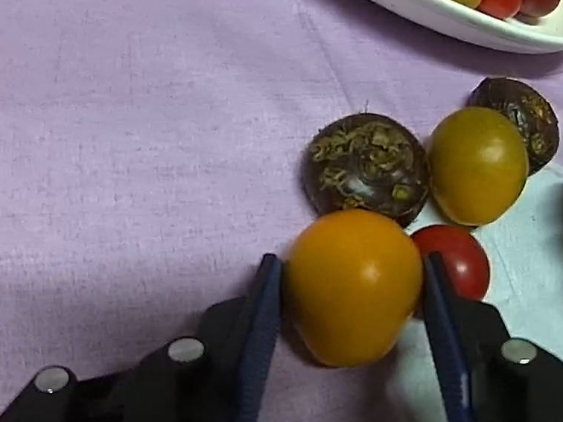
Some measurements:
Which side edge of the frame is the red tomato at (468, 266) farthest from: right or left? left
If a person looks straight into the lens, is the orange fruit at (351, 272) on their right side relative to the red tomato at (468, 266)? yes
